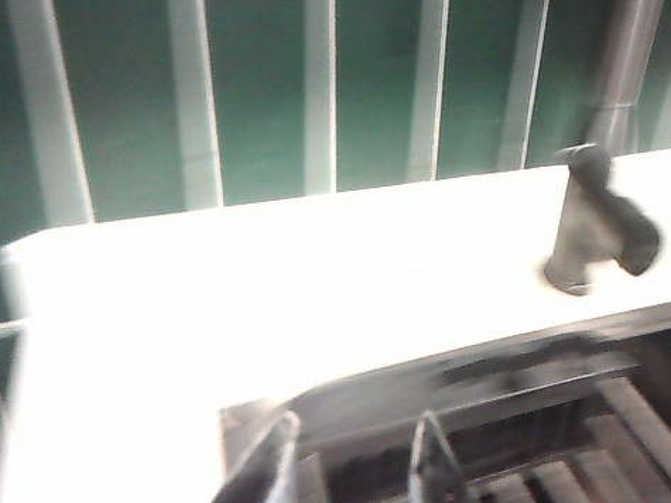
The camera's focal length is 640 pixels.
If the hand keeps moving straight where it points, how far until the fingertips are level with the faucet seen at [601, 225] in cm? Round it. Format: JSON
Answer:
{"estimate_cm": 28}
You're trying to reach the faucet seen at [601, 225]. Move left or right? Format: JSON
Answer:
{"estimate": "right"}
